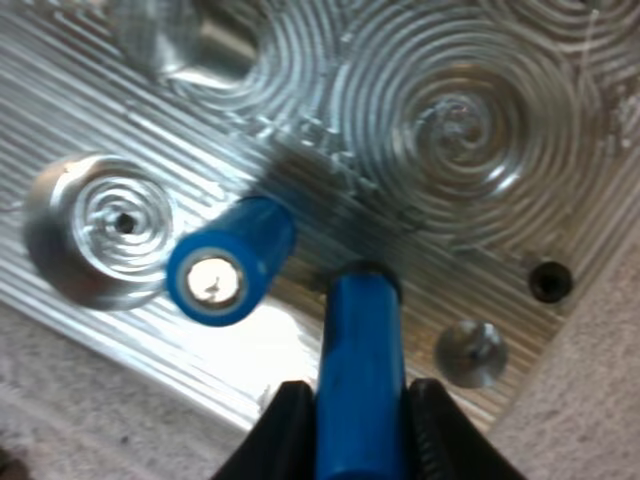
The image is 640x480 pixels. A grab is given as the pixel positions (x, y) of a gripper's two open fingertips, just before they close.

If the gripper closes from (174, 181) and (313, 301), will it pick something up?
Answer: Yes

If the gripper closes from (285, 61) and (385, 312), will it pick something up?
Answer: No

